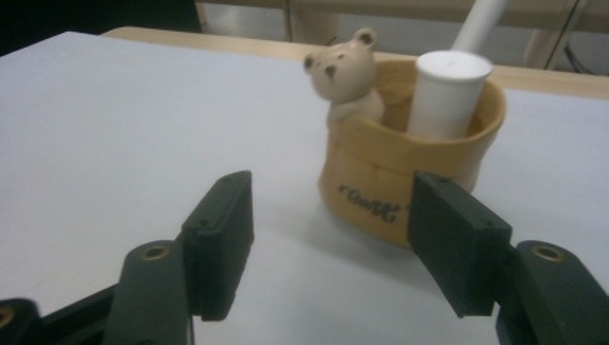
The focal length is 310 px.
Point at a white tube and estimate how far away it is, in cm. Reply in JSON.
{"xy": [473, 39], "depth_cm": 14.3}
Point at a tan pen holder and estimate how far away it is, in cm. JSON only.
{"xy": [375, 157], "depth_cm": 13.7}
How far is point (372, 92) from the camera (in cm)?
13.7
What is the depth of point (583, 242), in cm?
17.0
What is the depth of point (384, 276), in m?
0.165
